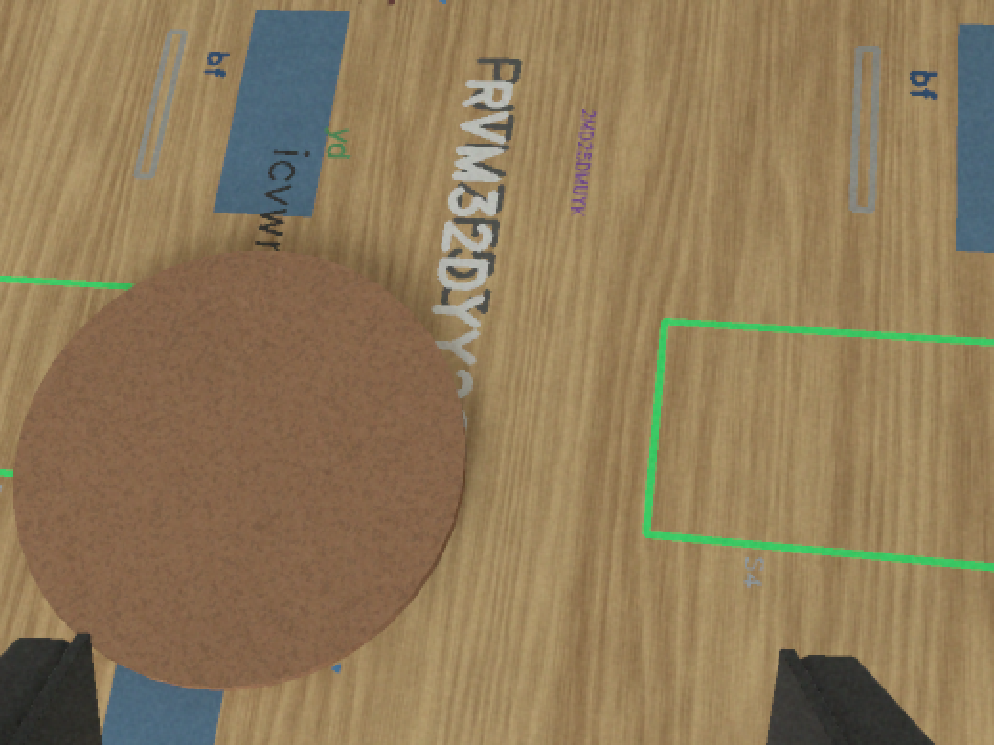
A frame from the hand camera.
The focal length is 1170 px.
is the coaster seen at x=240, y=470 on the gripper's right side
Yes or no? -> no
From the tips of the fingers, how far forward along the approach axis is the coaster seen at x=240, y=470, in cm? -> about 12.9 centimetres
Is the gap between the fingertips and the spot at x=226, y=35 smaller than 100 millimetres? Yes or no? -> no
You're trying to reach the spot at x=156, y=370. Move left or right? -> left
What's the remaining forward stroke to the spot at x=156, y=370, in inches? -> about 5.8 inches
